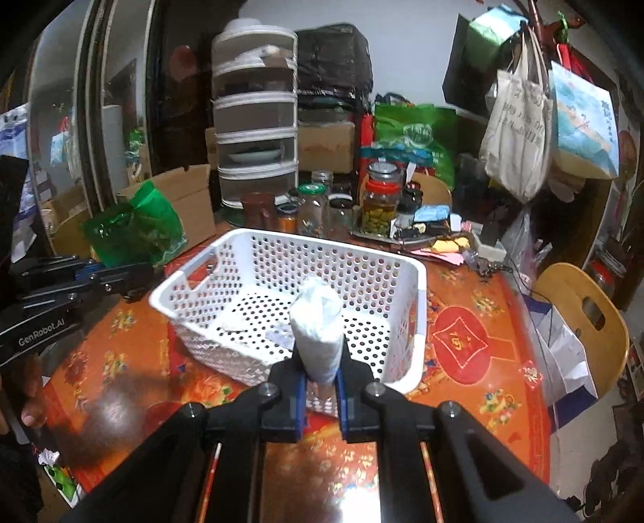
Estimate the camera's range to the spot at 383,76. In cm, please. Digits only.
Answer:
94.0
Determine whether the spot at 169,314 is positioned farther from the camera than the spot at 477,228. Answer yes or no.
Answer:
No
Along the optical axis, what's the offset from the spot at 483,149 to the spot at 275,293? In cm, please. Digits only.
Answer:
-13.9
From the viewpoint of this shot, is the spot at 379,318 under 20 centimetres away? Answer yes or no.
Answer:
No
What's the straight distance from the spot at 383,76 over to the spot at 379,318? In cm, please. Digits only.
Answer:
126.2
